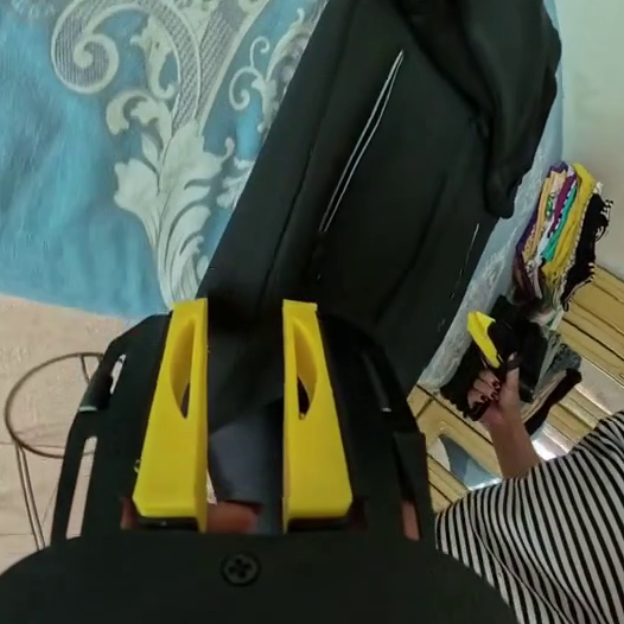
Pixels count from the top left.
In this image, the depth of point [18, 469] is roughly 0.912 m.
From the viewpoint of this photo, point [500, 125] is 0.432 m away.
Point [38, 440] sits 0.921 m from the camera.
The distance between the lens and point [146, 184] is 0.190 m.
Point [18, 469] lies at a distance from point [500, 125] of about 1.813 m.
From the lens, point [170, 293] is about 0.239 m away.
